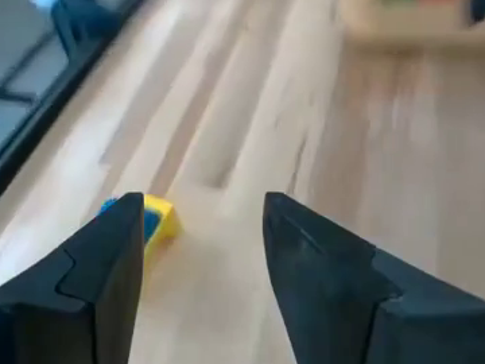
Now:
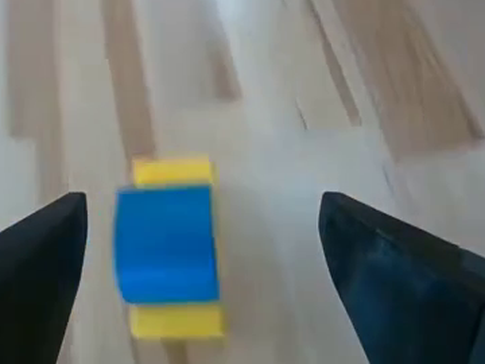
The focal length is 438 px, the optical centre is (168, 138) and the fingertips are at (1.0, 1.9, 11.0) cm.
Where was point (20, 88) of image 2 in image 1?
[118, 139]
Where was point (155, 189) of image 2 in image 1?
[149, 211]
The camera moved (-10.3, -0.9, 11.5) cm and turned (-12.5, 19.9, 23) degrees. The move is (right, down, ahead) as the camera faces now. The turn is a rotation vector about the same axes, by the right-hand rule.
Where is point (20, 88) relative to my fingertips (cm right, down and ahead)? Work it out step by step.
In image 1: (118, 139)
Lens distortion: small
Without the rotation = (118, 139) rotated by (12.5, -19.9, -23) degrees = (-64, 94)
Shift in x = -64 - 20 = -84 px
Pixels from centre = -64 - 168 = -232 px
Depth = (focal length * move right - pixels from centre * move ahead) / shift = (438 * (-10.3) - (-232) * 11.5) / (-84) = (-4511.4 - (-2668)) / (-84) = -1843.4 / (-84) = 21.9 cm
Right of the camera = (x - centre x) * depth / focal length = (20 - 168) * 21.9 / 438 = -7.4 cm
Down from the camera = (y - centre y) * depth / focal length = (88 - 138) * 21.9 / 438 = -2.5 cm
From the fingertips = (right, down, depth) - fingertips = (-7.4, -2.5, 21.9) - (1.0, 1.9, 11.0) = (-8.4, -4.4, 10.9) cm
Is that point where the fingertips would close? no
